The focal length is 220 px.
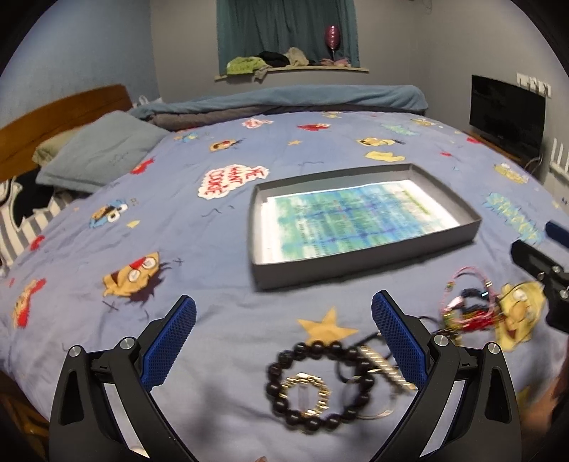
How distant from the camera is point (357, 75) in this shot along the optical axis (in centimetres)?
180.4

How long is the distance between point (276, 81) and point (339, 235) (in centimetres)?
224.4

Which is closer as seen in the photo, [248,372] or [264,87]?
[248,372]

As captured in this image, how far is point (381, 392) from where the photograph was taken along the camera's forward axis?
13.1 centimetres

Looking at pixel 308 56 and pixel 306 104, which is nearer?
pixel 306 104

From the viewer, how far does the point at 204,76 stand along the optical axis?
173.3 centimetres

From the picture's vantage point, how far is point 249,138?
70.8 cm

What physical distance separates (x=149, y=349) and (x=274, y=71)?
2.430 metres

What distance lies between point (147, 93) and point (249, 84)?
1.057 m

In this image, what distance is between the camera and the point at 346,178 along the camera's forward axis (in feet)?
1.167

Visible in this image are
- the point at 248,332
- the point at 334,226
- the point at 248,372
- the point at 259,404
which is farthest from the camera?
the point at 334,226

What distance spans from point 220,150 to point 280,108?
619 millimetres

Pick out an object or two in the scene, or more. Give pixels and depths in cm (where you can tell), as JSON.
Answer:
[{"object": "black beaded bracelet", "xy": [285, 359]}, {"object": "grey tray", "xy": [356, 265], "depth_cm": 20.9}, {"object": "gold chain bracelet", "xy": [306, 380]}, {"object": "periwinkle-blue bedspread", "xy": [221, 249], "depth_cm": 28.2}]

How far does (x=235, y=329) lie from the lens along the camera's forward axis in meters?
0.184

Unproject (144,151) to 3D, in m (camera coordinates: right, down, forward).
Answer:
(-0.596, -0.354, 0.743)

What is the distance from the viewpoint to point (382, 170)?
352 millimetres

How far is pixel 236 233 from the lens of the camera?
0.997 feet

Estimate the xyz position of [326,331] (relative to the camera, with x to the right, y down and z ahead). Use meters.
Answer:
(0.037, 0.085, 0.178)
